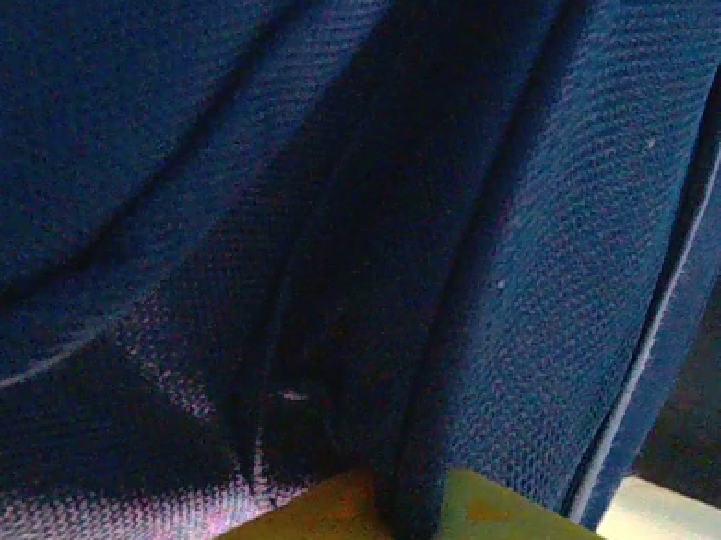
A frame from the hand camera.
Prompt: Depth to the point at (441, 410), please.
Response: 76 millimeters.

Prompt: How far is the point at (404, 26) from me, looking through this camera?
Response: 87 millimeters.

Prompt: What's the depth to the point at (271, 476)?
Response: 94 millimeters.

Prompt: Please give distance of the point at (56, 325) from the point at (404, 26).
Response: 52 millimeters.

